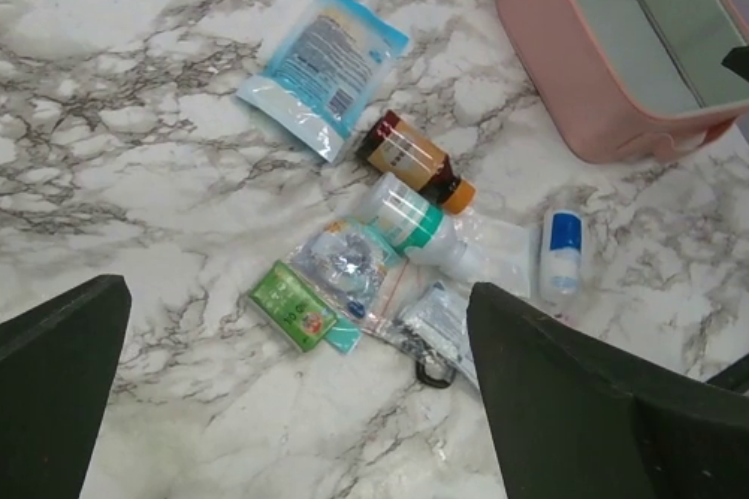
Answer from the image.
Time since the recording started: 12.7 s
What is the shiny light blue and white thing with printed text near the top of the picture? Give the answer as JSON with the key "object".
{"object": "plastic packet"}

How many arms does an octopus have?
An octopus has eight arms.

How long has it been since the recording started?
12.7 seconds

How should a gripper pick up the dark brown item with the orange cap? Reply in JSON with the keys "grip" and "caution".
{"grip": "close the jaws across the sides of its body, away from the cap", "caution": "use gentle, steady pressure, as it may be breakable and could roll"}

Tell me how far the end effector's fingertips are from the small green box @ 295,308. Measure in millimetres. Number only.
256

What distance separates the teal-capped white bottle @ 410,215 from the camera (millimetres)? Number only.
438

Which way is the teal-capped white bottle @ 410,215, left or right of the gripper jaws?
right

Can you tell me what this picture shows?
A gripper's dark jaws frame a marble-patterned surface scattered with bottles, a small green box and plastic packets, with part of a pink case at the top right.

